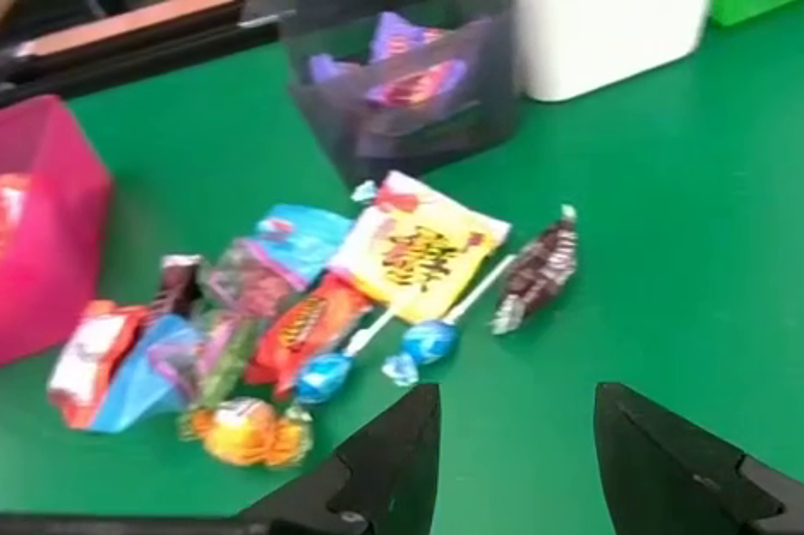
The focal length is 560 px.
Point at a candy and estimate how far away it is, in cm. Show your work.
Pixel: (323, 302)
Edge pixels: (256, 383), (354, 284)
Apparent size = sqrt((354 - 256)**2 + (383 - 284)**2) = 139 px
True size ~ 7.1 cm
Distance from the camera = focal length * true size / apparent size = 560 * 7.1 / 139 = 28.6 cm
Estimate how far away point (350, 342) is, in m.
0.29
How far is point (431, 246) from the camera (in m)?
0.30
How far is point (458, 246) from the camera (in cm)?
29.7
